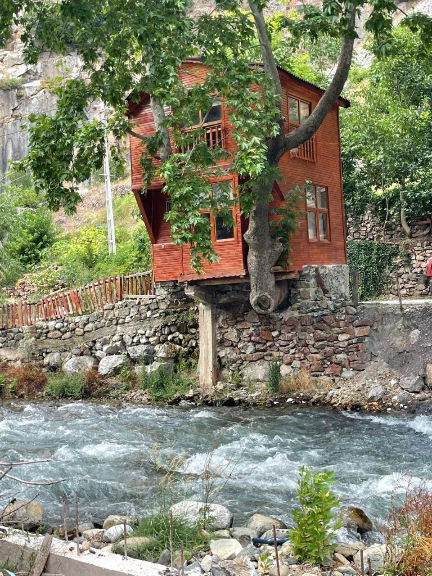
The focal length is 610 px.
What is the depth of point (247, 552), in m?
5.609
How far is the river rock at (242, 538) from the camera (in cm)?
627.0
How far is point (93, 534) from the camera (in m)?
6.449
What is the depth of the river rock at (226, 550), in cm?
555.9
